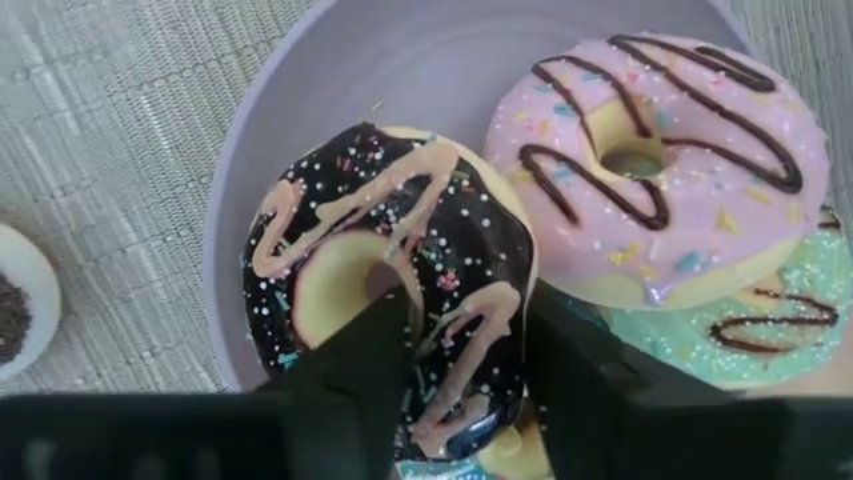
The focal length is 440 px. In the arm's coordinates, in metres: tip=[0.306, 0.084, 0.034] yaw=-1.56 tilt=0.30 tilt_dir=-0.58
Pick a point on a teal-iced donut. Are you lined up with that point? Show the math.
Teal-iced donut: at (747, 327)
Going straight down, the gripper lands at: (467, 316)
Offset right in the image ≈ 0.078 m
Offset up in the image ≈ -0.005 m
Image right, in the arm's axes = (cos(yaw), sin(yaw)) = (cos(-1.56), sin(-1.56)) = (0.011, -1.000)
Image up, in the arm's axes = (-sin(yaw), cos(yaw)) = (1.000, 0.011)
Move = offset right × image right + offset up × image up = 0.078 × (0.011, -1.000) + (-0.005) × (1.000, 0.011) = (-0.004, -0.078) m
Goal = tip + move = (0.306, 0.084) + (-0.004, -0.078) = (0.302, 0.006) m
Length of the move = √((-0.004)² + (-0.078)²) = 0.078 m
Lined up (within 0.02 m)? 0.078 ≥ 0.02, so no
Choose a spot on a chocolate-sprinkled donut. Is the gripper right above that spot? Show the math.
Chocolate-sprinkled donut: at (387, 254)
Going straight down, the gripper lands at: (467, 316)
Offset right in the image ≈ -0.021 m
Offset up in the image ≈ 0.017 m
Image right, in the arm's axes = (cos(yaw), sin(yaw)) = (cos(-1.56), sin(-1.56)) = (0.011, -1.000)
Image up, in the arm's axes = (-sin(yaw), cos(yaw)) = (1.000, 0.011)
Move = offset right × image right + offset up × image up = -0.021 × (0.011, -1.000) + 0.017 × (1.000, 0.011) = (0.017, 0.021) m
Goal = tip + move = (0.306, 0.084) + (0.017, 0.021) = (0.323, 0.105) m
Length of the move = √(0.017² + 0.021²) = 0.027 m
Lined up (within 0.02 m)? 0.027 ≥ 0.02, so no
